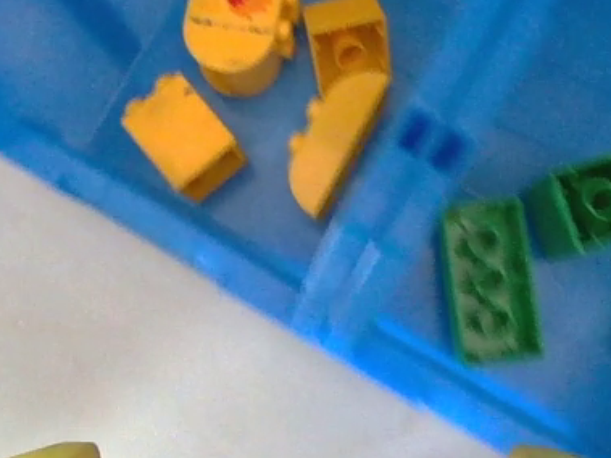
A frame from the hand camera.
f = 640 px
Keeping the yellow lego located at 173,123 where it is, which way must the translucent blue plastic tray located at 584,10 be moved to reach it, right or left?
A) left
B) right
A

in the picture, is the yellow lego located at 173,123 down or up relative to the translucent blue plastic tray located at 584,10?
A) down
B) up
A

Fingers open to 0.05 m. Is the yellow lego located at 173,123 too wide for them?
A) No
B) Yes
A

